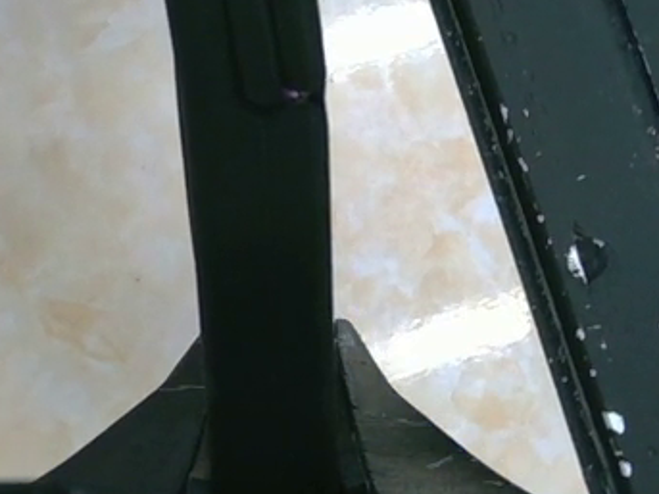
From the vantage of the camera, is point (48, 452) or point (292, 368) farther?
point (48, 452)

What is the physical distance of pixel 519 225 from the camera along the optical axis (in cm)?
34.0

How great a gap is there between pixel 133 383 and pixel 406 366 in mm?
107

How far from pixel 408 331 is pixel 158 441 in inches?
9.78

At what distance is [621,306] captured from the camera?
0.34m

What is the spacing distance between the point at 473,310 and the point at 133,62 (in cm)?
17.0

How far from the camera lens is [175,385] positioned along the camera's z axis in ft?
0.36

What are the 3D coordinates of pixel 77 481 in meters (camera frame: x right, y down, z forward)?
(-0.024, 0.022, 0.076)

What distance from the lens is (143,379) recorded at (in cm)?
32.2

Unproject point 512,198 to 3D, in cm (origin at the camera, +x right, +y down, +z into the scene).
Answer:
(7.3, -1.9, 34.1)

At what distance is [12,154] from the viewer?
0.33 meters

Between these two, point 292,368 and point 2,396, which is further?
point 2,396

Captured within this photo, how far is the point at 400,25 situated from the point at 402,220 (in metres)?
0.08

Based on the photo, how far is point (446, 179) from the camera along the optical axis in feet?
1.12

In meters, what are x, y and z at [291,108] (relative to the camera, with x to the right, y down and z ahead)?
(-0.003, -0.012, 0.070)

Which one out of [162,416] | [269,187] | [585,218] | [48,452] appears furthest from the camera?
[585,218]

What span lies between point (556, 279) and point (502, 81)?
8.4 centimetres

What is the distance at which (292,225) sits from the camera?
0.236 ft

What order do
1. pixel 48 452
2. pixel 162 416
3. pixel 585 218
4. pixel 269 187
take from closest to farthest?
1. pixel 269 187
2. pixel 162 416
3. pixel 48 452
4. pixel 585 218

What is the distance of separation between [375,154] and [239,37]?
0.27 metres

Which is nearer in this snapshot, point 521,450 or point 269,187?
point 269,187

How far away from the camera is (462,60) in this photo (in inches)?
13.63

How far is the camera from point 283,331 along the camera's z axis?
0.07m
